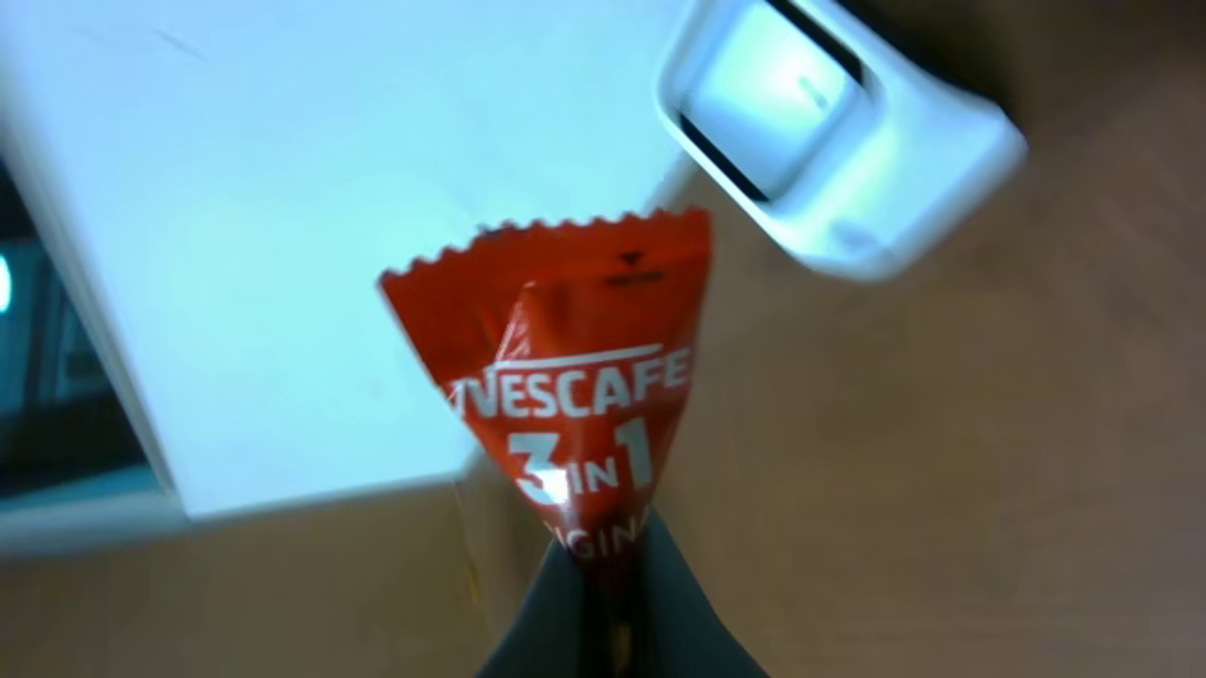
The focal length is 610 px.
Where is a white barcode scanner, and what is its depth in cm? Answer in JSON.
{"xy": [852, 149], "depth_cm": 21.9}
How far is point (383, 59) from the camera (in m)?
0.28
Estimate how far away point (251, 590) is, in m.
0.74
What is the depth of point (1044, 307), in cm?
23.1
